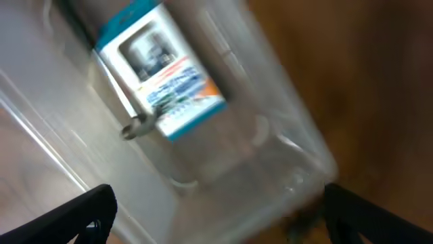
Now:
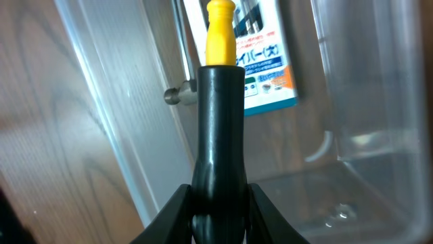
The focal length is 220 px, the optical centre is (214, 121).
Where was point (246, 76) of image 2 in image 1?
[178, 97]
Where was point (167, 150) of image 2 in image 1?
[141, 180]
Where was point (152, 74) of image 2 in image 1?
[104, 121]
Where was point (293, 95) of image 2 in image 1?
[221, 98]
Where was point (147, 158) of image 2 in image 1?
[126, 193]
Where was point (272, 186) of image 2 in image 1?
[237, 175]
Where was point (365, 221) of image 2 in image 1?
[317, 172]
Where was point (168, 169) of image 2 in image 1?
[148, 195]
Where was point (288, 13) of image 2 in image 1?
[195, 38]
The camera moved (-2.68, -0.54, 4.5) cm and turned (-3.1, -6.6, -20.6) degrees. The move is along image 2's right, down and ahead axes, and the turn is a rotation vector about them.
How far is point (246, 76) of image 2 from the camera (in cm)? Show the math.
Match in image 1: (178, 97)
Lens distortion: small
Corrected for the turn = (178, 97) rotated by (3.1, 6.6, 20.6) degrees = (216, 79)
Disparity in x = 216 − 246 = -30 px
Pixels from centre = 216 − 214 = 2 px
Depth = (focal length × move right − pixels from centre × move ahead) ÷ disparity = (220 × (-2.68) − 2 × 4.5) ÷ (-30) = (-589.6 − 9) ÷ (-30) = -598.6 ÷ (-30) = 20.0 cm
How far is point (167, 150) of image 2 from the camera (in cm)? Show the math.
Match in image 1: (141, 180)
Lens distortion: small
Corrected for the turn = (141, 180) rotated by (3.1, 6.6, 20.6) degrees = (155, 142)
Disparity in x = 155 − 167 = -12 px
Pixels from centre = 155 − 214 = -59 px
Depth = (focal length × move right − pixels from centre × move ahead) ÷ disparity = (220 × (-2.68) − (-59) × 4.5) ÷ (-12) = (-589.6 − (-265.5)) ÷ (-12) = -324.1 ÷ (-12) = 27.0 cm
